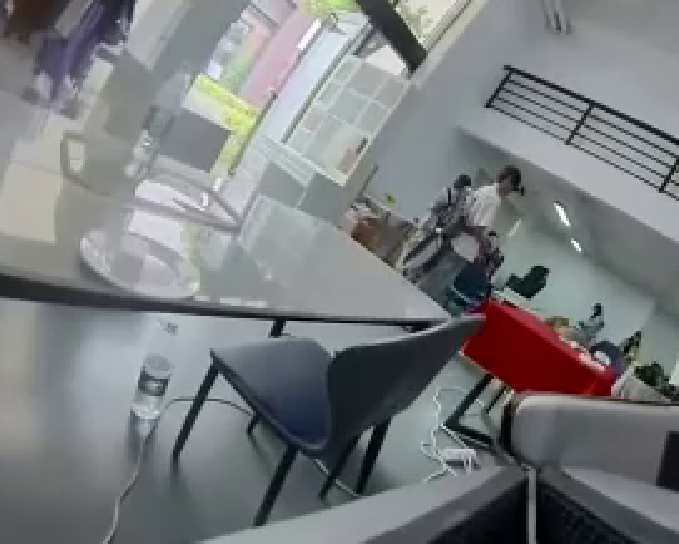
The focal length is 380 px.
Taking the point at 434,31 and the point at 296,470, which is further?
the point at 434,31

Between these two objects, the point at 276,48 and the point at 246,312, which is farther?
the point at 276,48

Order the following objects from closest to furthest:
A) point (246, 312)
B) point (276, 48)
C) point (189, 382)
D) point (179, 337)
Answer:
point (246, 312) < point (189, 382) < point (179, 337) < point (276, 48)

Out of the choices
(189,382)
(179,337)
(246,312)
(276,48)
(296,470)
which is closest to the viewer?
(246,312)

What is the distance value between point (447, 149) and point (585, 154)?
2.145m

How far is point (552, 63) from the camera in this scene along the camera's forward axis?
15.975ft

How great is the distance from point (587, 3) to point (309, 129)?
16.787 feet

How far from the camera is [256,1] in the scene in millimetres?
3946

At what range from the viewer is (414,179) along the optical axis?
5.571 meters

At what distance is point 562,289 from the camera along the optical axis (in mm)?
6311

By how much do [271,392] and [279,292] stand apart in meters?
0.361

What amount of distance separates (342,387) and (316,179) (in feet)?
9.407

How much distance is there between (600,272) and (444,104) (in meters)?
4.245

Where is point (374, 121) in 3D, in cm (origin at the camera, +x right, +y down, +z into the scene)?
(26.0, -142.2, 357.7)

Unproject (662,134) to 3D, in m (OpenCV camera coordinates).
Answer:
(4.077, -1.992, 3.576)

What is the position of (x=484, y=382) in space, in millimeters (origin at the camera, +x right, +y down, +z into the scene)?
(745, 612, 1908)

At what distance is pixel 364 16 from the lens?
4.137 meters

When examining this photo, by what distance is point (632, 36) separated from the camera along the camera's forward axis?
4.037m

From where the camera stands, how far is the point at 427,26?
4.672 m

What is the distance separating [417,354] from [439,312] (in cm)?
42.4

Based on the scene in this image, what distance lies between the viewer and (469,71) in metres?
4.968

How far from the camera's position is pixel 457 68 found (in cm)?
482.9

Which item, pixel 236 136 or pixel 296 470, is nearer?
pixel 296 470
